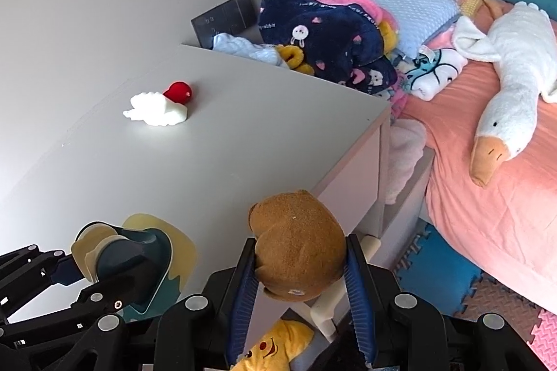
If a robot asked for the leftmost of the yellow star plush at (266, 360) and the white goose plush at (516, 74) picked the yellow star plush at (266, 360), did it make a mistake?
(A) no (B) yes
A
Suppose someone mistakenly exchanged the positions of the yellow star plush at (266, 360) and the white goose plush at (516, 74). Would the white goose plush at (516, 74) end up on the right or left of the yellow star plush at (266, 360) from this camera's view?
(A) left (B) right
A
